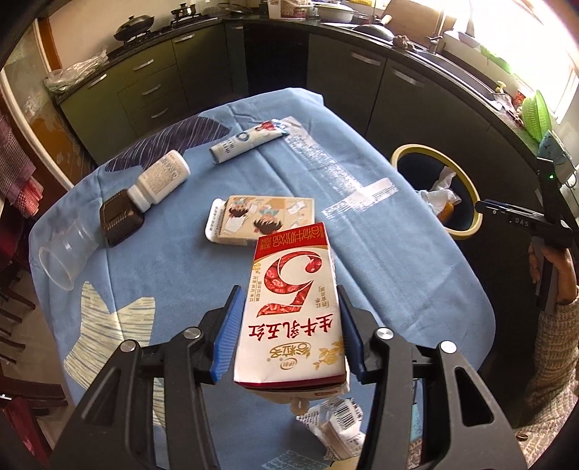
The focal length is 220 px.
Estimate the true distance between point (139, 261) and point (358, 415). Use millimetres. Number only. Answer: 283
Give a pixel on a crumpled wrapper, and its distance along the optical axis in millimetres. Answer: (337, 423), 127 mm
Okay, how far behind point (272, 332) does point (112, 274) sit in millimetres? Number only. Answer: 122
Check whether the camera can see a toothpaste tube. Reply YES or NO. Answer: YES
Where in the image do you see a small picture box, and how far from the camera (in millimetres)? Answer: (261, 217), 238 mm
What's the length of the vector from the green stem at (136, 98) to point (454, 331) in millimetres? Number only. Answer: can't see any green stem
